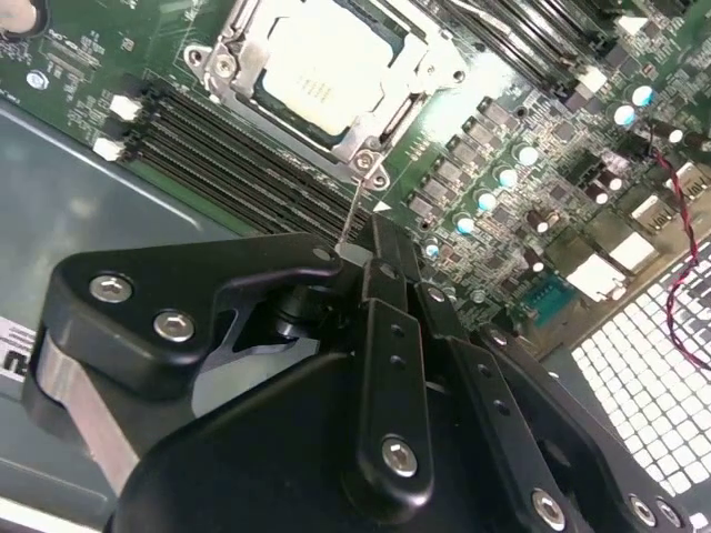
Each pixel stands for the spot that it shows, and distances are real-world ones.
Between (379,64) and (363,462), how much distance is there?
0.159m

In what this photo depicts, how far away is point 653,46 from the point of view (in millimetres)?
178

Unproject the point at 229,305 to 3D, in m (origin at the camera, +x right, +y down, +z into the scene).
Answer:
(-0.025, 0.008, 0.089)

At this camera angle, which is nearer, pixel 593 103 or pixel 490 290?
pixel 593 103

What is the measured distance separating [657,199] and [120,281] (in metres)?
0.216

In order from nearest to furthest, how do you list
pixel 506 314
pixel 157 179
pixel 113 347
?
pixel 113 347 < pixel 157 179 < pixel 506 314

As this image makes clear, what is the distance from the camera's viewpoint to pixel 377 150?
197 millimetres

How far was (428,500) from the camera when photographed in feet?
0.199

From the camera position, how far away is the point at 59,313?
0.066 m

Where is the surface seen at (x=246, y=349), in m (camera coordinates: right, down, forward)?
(-0.025, 0.020, 0.103)

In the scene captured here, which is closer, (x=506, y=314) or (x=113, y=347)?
(x=113, y=347)

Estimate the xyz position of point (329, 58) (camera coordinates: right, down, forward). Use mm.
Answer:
(-10, -82, 175)

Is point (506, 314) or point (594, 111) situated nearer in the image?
point (594, 111)

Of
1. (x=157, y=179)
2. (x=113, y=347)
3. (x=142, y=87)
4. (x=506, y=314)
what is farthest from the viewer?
(x=506, y=314)

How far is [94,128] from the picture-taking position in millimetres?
198

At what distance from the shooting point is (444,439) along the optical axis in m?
0.079

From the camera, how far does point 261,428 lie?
0.065m

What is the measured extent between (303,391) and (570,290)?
19.3cm

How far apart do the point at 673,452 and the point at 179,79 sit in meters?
0.239

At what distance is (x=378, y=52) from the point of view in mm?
174

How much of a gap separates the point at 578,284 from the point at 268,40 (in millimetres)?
171

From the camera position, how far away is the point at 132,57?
0.183m

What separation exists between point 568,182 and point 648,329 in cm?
7.4
